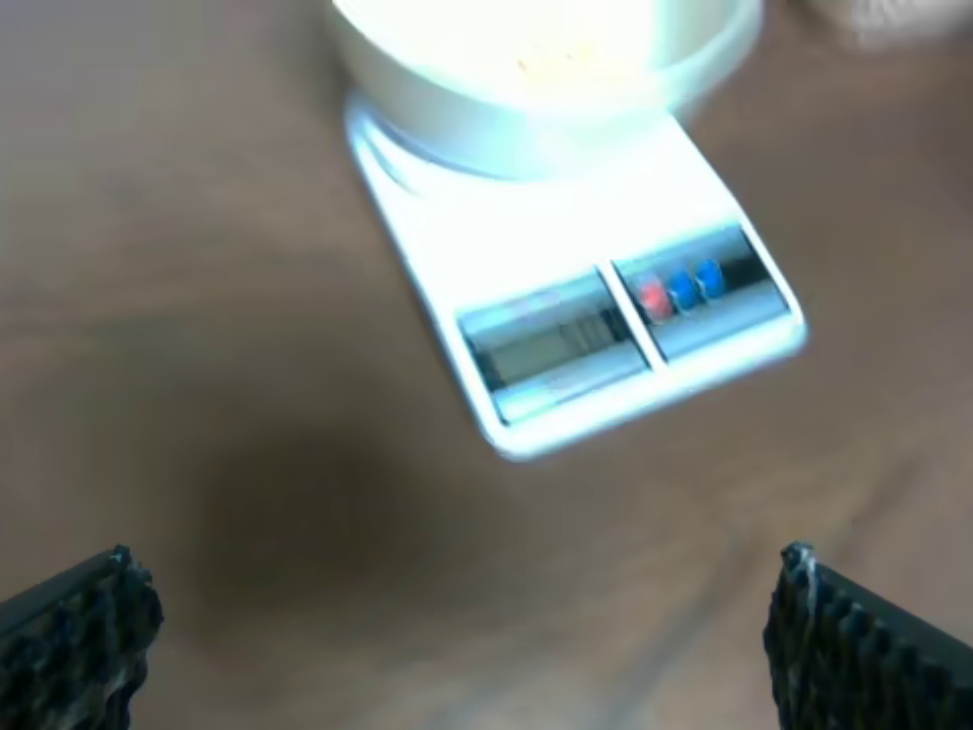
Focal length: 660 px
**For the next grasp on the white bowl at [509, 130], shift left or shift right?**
right

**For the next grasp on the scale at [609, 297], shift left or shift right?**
right

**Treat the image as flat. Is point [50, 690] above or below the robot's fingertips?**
below

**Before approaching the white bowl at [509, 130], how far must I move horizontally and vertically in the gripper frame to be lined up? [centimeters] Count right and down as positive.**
[1.5, -4.6]

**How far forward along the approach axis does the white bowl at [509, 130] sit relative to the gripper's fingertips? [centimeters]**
16.6

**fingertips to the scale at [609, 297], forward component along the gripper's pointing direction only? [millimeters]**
186

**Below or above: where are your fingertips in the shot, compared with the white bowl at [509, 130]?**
below

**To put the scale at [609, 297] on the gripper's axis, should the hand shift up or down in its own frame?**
down

